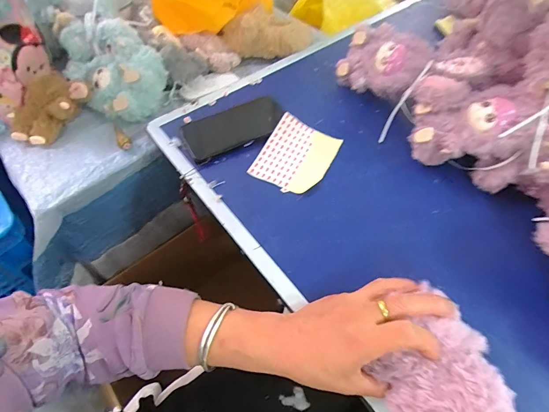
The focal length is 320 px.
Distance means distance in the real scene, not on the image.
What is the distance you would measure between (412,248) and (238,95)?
0.38 metres

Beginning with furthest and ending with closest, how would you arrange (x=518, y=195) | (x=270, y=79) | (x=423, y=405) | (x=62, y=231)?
(x=270, y=79) → (x=62, y=231) → (x=518, y=195) → (x=423, y=405)

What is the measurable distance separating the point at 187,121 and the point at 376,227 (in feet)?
1.09

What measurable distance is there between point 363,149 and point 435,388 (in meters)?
0.33

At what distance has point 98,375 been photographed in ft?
1.01

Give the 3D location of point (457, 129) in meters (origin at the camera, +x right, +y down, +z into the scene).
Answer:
(0.242, -0.101, 0.430)

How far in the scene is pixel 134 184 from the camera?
1.721 feet

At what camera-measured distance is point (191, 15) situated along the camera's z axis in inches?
22.34

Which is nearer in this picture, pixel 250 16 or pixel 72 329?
pixel 72 329

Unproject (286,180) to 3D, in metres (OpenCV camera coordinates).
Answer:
(0.017, -0.037, 0.459)

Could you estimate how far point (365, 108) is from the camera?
0.53 meters

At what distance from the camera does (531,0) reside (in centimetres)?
38.8

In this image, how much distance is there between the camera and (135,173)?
1.719ft

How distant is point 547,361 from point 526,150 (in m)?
0.24

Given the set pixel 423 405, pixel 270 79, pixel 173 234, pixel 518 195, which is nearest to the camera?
pixel 423 405

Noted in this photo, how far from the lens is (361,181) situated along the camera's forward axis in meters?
0.45

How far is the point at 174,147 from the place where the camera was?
48.7cm

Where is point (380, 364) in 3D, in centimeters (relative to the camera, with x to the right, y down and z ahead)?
(9.7, 14.4, 29.6)

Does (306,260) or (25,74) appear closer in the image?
(306,260)

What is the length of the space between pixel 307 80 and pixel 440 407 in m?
0.51

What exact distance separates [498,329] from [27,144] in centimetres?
68.5

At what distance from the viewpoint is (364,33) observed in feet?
1.73

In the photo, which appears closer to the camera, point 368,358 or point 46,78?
point 368,358
